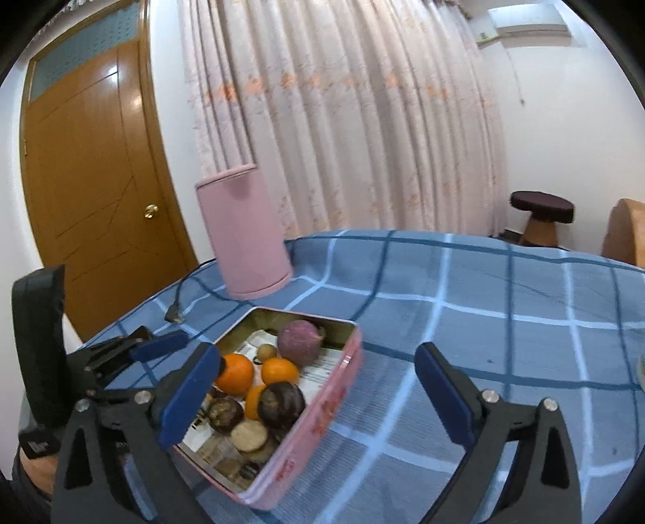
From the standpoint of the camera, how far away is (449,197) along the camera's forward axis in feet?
4.858

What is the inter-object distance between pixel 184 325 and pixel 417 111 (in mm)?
1558

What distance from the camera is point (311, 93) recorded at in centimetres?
93.1

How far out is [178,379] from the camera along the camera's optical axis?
0.076 meters

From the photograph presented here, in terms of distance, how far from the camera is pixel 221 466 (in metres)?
0.161

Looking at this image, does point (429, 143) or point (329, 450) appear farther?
point (429, 143)

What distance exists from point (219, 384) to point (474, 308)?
32.1cm

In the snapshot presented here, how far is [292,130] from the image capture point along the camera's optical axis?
0.966 meters

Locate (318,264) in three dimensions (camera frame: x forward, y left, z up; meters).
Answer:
(0.469, -0.007, 0.022)

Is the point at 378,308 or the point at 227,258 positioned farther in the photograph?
the point at 227,258

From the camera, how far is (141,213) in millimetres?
881

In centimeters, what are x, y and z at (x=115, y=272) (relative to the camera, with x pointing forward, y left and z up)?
(86.5, 92.0, 1.6)

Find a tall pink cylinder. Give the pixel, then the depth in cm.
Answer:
(246, 233), 39.6 cm

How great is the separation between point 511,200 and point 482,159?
0.411 m

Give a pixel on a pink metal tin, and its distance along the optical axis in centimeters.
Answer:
[323, 407], 17.9 centimeters

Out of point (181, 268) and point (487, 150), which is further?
point (487, 150)

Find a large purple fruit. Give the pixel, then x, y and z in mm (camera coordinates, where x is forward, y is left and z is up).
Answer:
[300, 342], at (248, 14, -68)

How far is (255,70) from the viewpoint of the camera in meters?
0.784

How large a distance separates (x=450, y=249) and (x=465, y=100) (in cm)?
191.6

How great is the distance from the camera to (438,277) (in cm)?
33.3
